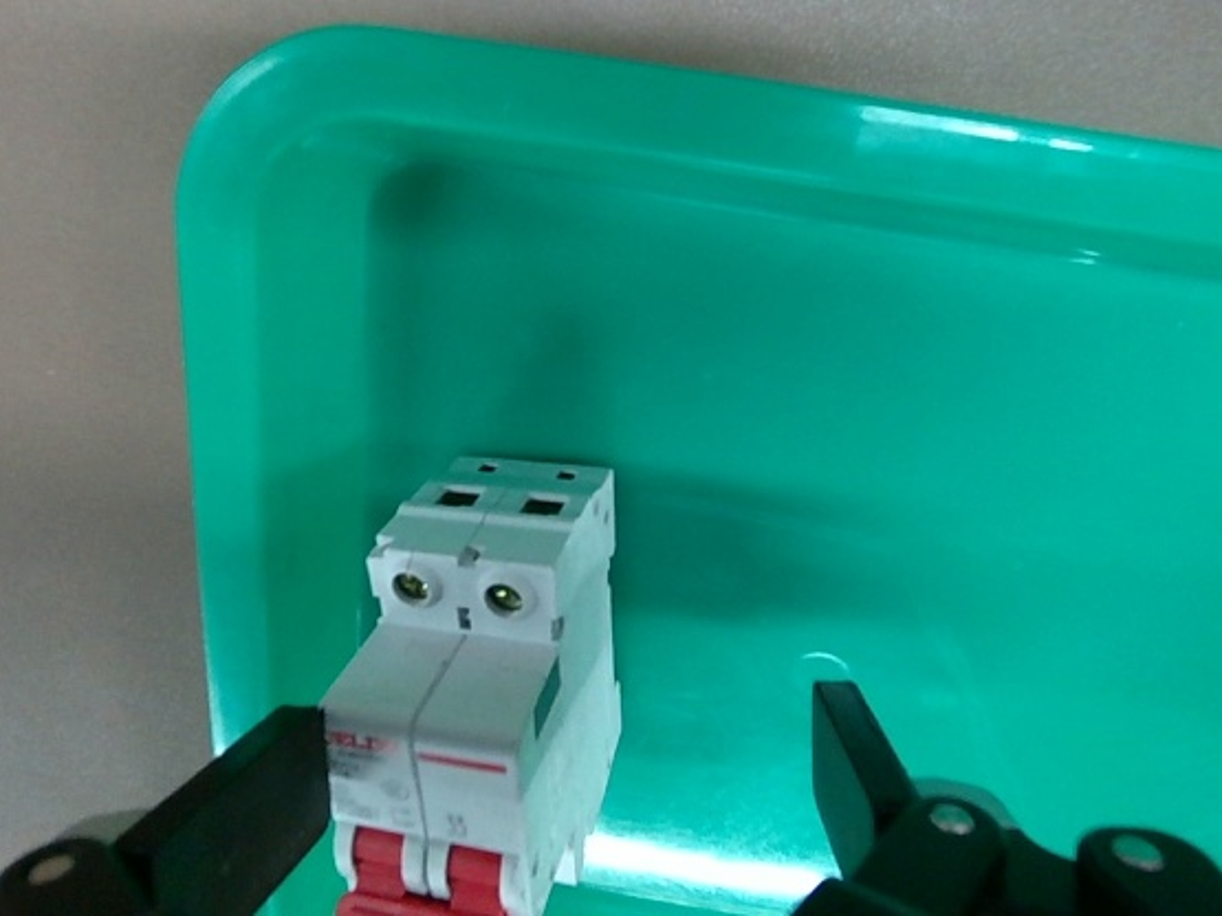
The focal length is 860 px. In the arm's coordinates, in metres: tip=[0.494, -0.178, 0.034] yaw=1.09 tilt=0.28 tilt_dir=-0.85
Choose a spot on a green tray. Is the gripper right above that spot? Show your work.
Green tray: at (969, 408)
Going straight down, the gripper lands at: (567, 701)
Offset right in the picture ≈ 0.078 m
Offset up in the picture ≈ 0.049 m
Picture right, in the arm's axes = (cos(yaw), sin(yaw)) = (cos(1.09), sin(1.09)) = (0.462, 0.887)
Picture up, in the arm's axes = (-sin(yaw), cos(yaw)) = (-0.887, 0.462)
Move = offset right × picture right + offset up × picture up = 0.078 × (0.462, 0.887) + 0.049 × (-0.887, 0.462) = (-0.007, 0.092) m
Target = tip + move = (0.494, -0.178) + (-0.007, 0.092) = (0.487, -0.086) m
Length of the move = √((-0.007)² + 0.092²) = 0.092 m
Lined up (within 0.02 m)? 0.092 ≥ 0.02, so no
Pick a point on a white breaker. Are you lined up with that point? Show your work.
White breaker: at (478, 716)
Going straight down, the gripper lands at: (567, 701)
Offset right in the picture ≈ -0.011 m
Offset up in the picture ≈ 0.016 m
Picture right, in the arm's axes = (cos(yaw), sin(yaw)) = (cos(1.09), sin(1.09)) = (0.462, 0.887)
Picture up, in the arm's axes = (-sin(yaw), cos(yaw)) = (-0.887, 0.462)
Move = offset right × picture right + offset up × picture up = -0.011 × (0.462, 0.887) + 0.016 × (-0.887, 0.462) = (-0.019, -0.002) m
Target = tip + move = (0.494, -0.178) + (-0.019, -0.002) = (0.475, -0.180) m
Length of the move = √((-0.019)² + (-0.002)²) = 0.019 m
Lined up (within 0.02 m)? 0.019 < 0.02, so yes
